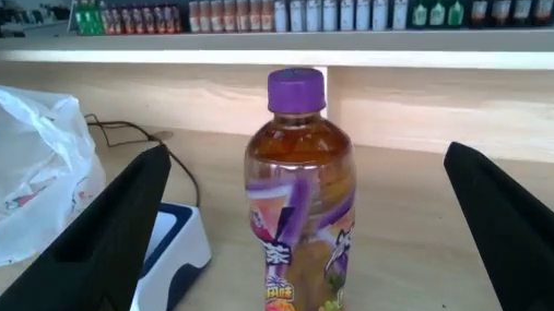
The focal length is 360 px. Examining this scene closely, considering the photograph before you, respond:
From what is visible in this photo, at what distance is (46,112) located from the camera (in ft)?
1.628

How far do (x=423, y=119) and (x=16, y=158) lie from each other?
1.967 feet

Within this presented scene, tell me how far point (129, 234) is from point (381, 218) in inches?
13.15

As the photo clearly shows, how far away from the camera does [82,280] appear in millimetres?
70

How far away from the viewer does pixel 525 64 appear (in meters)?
0.338

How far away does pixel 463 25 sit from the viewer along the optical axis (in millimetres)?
1658

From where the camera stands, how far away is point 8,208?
46.5 cm

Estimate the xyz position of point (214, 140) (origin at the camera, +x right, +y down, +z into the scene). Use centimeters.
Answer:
(-10.6, -2.4, 61.2)

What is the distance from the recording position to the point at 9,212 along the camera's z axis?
18.05 inches

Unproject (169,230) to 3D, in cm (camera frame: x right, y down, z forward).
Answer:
(-9.6, 6.9, 32.0)

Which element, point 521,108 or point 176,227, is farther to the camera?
point 521,108

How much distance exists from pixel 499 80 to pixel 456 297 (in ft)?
0.873

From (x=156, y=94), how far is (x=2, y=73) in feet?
1.335

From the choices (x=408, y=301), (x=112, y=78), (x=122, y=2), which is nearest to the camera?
(x=408, y=301)

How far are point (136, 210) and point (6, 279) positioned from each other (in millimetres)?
368

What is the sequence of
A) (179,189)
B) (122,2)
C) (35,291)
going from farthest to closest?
(122,2) > (179,189) > (35,291)

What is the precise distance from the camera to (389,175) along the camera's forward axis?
17.90 inches

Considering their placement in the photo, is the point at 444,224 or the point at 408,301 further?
the point at 444,224

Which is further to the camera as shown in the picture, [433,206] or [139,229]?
[433,206]

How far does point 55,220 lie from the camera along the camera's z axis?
40.9cm

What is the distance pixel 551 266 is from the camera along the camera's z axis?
0.072 metres

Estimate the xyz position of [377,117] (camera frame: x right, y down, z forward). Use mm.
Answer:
(141, -52, 497)

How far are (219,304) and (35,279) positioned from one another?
0.269m
